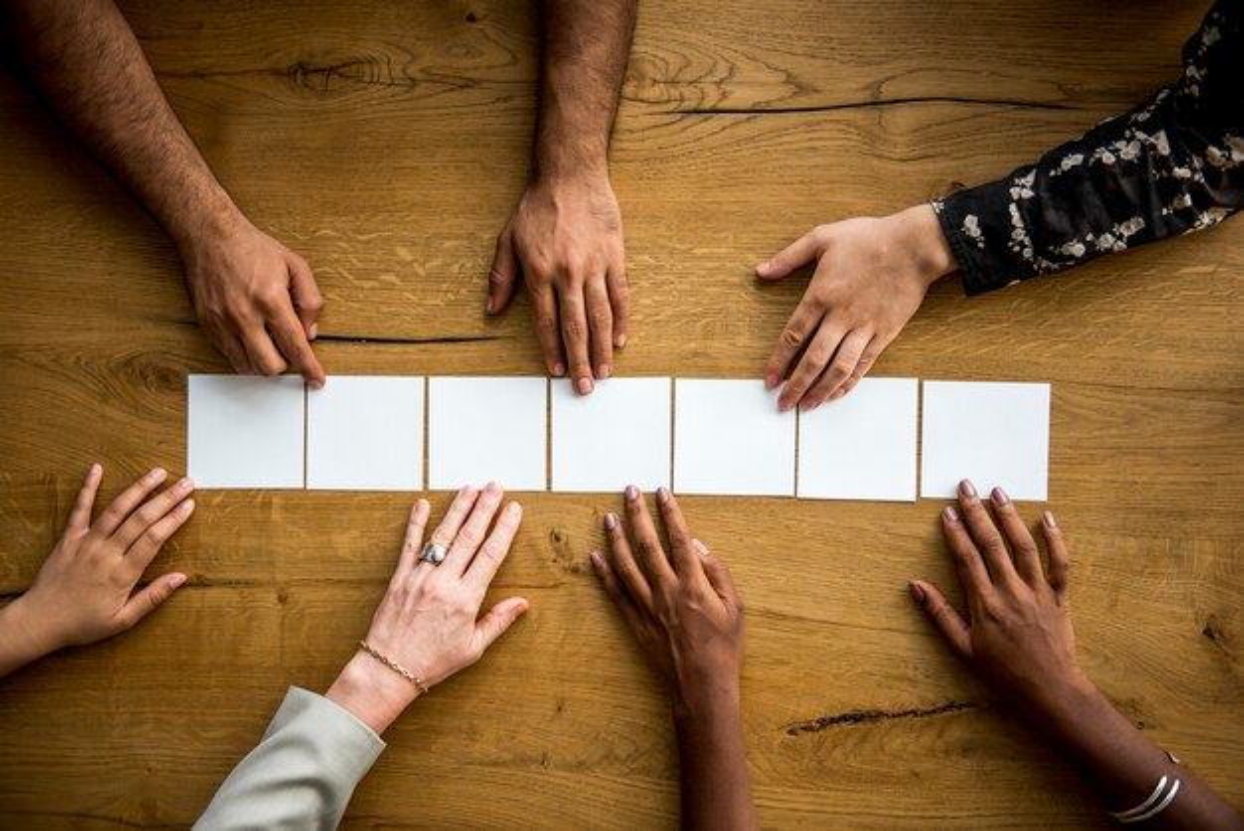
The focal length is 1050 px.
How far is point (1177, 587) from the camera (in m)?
0.865
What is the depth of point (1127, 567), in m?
0.864
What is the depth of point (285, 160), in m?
0.868
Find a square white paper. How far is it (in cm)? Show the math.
Pixel: (986, 438)
Opposite edges: (925, 434), (1048, 444)
Size in the image = √((1048 - 925)² + (444 - 434)²) = 123 px
Actual size ≈ 10.2 cm
Distance = focal length × actual size / size in the image = 1050 × 10.2 / 123 = 87.1 cm
